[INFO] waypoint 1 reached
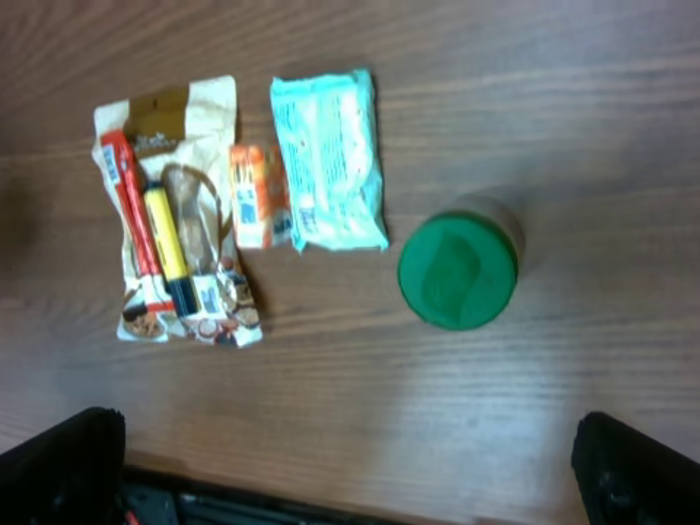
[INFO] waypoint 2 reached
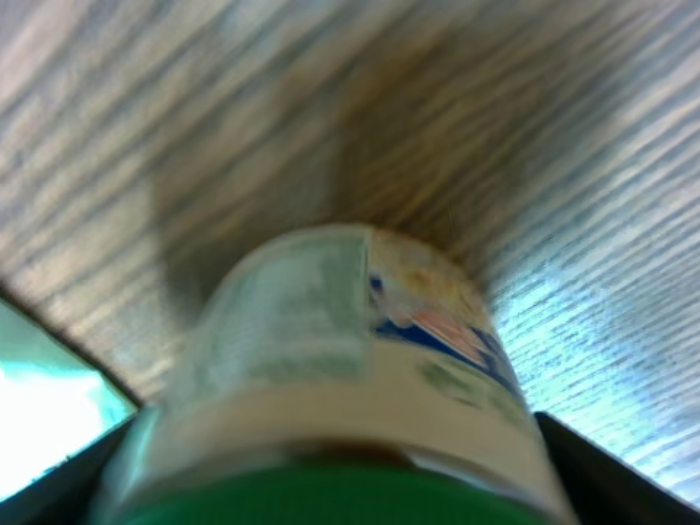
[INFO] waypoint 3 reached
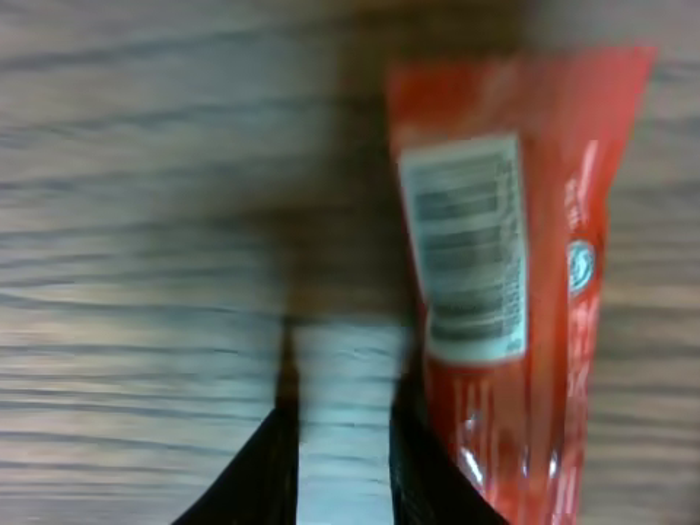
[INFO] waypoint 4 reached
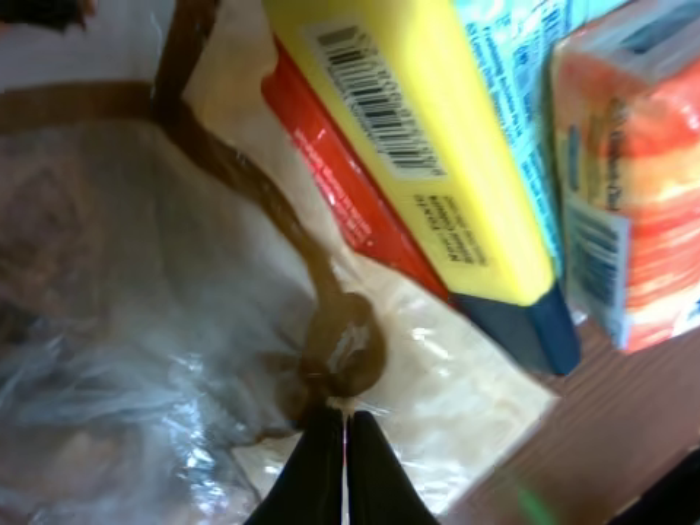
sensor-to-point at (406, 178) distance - 80 mm
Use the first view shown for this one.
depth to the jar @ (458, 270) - 258 mm
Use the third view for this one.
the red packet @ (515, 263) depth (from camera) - 71 mm
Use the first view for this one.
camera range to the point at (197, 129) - 379 mm
